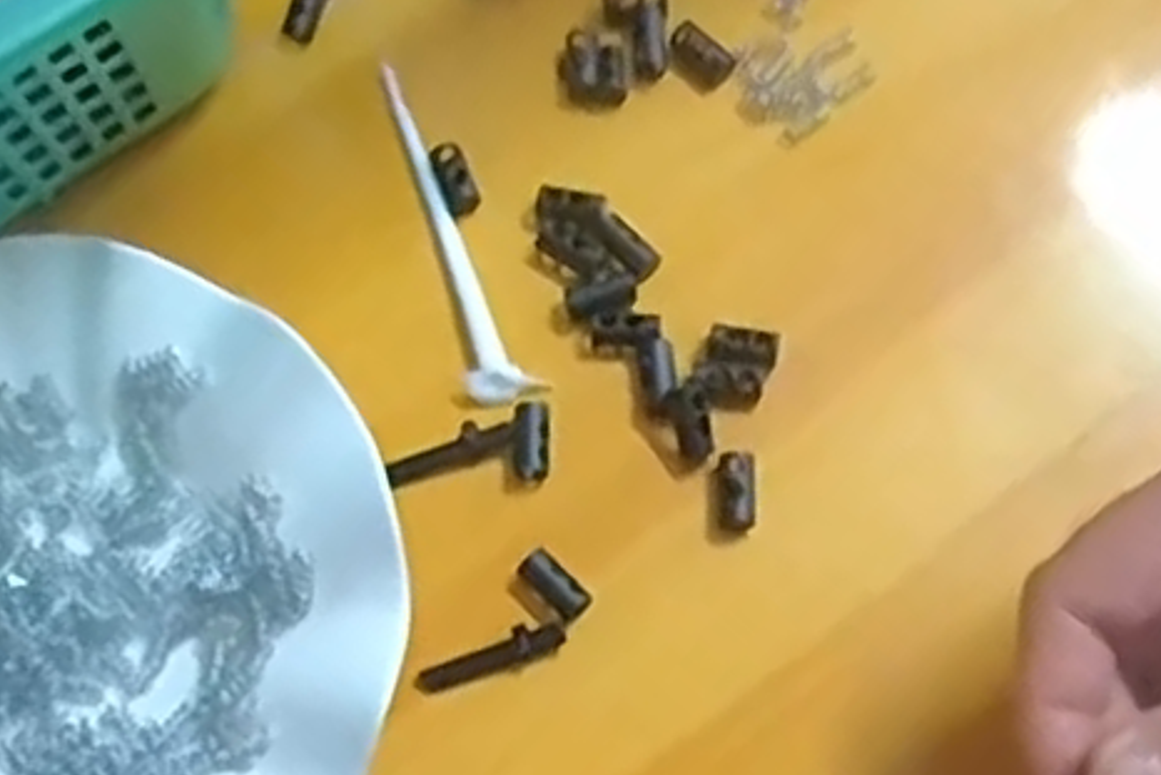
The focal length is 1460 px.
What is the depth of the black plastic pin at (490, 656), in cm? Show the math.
Endpoints: (418, 690), (564, 628)
Real size ~ 3.8 cm
Apparent size = sqrt((564 - 418)**2 + (690 - 628)**2) = 159 px
Depth = focal length * real size / apparent size = 1460 * 3.8 / 159 = 34.9 cm
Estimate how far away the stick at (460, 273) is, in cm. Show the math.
Endpoints: (381, 70), (536, 394)
Real size ~ 9.5 cm
Apparent size = sqrt((536 - 381)**2 + (394 - 70)**2) = 359 px
Depth = focal length * real size / apparent size = 1460 * 9.5 / 359 = 38.6 cm
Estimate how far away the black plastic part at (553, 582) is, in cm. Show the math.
Endpoints: (523, 557), (582, 615)
Real size ~ 2.0 cm
Apparent size = sqrt((582 - 523)**2 + (615 - 557)**2) = 83 px
Depth = focal length * real size / apparent size = 1460 * 2.0 / 83 = 35.2 cm
